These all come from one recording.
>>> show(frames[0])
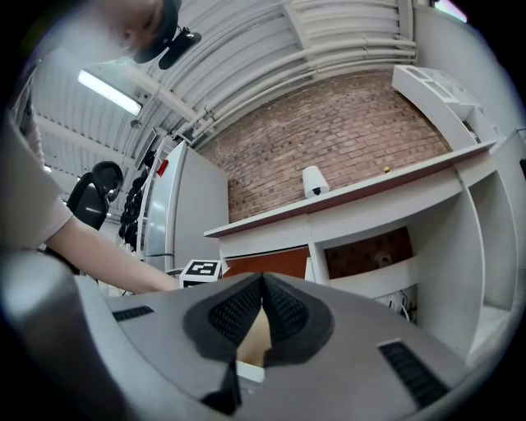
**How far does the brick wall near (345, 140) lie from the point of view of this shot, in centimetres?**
83.5 cm

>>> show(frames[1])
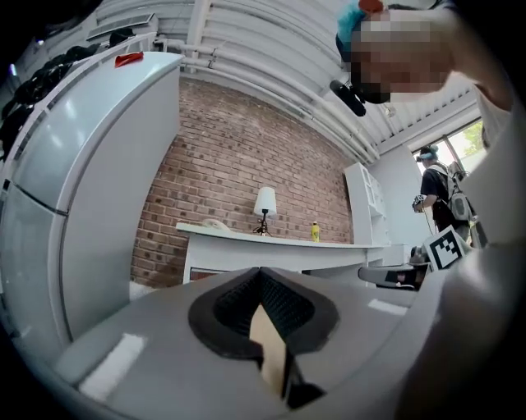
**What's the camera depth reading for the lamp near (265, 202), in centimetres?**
80.3 cm

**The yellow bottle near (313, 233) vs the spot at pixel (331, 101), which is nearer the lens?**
The yellow bottle near (313, 233)

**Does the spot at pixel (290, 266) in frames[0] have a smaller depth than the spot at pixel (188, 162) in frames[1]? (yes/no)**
Yes

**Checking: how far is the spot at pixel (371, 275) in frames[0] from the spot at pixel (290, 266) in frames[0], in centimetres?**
47.2 cm

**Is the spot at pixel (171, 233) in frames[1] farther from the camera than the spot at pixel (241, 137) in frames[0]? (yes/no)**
No

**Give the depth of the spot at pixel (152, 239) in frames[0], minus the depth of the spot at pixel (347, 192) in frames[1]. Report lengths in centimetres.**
-103.5 cm

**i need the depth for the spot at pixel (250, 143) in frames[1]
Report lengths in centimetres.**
110.1 cm

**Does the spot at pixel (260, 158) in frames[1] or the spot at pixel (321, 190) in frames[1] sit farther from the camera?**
The spot at pixel (321, 190) in frames[1]

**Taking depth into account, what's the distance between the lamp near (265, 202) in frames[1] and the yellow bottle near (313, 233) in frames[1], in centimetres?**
47.8 cm

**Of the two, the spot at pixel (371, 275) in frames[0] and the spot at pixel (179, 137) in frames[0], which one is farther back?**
The spot at pixel (179, 137) in frames[0]

